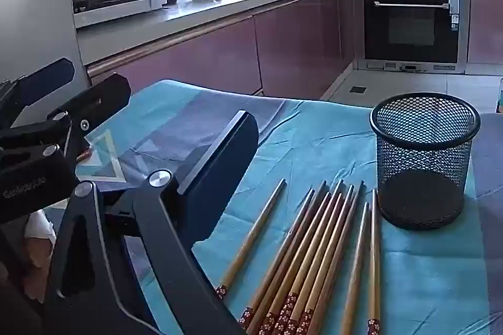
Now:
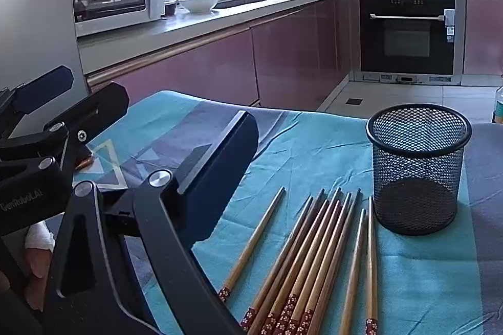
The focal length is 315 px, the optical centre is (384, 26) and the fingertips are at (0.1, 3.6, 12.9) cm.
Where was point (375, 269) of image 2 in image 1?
[378, 266]
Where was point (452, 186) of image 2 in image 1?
[458, 179]
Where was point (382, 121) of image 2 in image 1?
[387, 111]
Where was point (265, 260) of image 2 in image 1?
[264, 255]
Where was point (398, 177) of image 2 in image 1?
[403, 169]
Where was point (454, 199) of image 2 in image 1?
[460, 192]
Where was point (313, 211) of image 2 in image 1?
[314, 205]
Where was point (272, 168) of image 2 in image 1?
[273, 159]
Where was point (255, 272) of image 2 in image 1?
[253, 268]
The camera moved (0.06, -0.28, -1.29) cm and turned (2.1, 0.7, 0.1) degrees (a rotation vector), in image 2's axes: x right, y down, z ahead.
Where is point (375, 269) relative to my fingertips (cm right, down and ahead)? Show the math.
Match in image 1: (378, 266)
Lens distortion: too large to triangulate
Depth by eye ≈ 19.3 cm
Right of the camera ≈ -0.7 cm
Down from the camera ≈ 19.1 cm
Offset = (right, down, depth) - fingertips = (-0.7, 19.1, 19.3) - (0.1, 3.6, 12.9) = (-0.8, 15.5, 6.4) cm
Would closing now pinch that exact spot? no
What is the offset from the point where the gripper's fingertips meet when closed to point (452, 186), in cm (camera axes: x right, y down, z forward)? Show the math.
Match in image 1: (458, 179)
Lens distortion: too large to triangulate
Depth by eye ≈ 23.7 cm
Right of the camera ≈ 5.7 cm
Down from the camera ≈ 13.6 cm
Offset = (right, down, depth) - fingertips = (5.7, 13.6, 23.7) - (0.1, 3.6, 12.9) = (5.6, 10.0, 10.8) cm
Would closing now pinch that exact spot? no
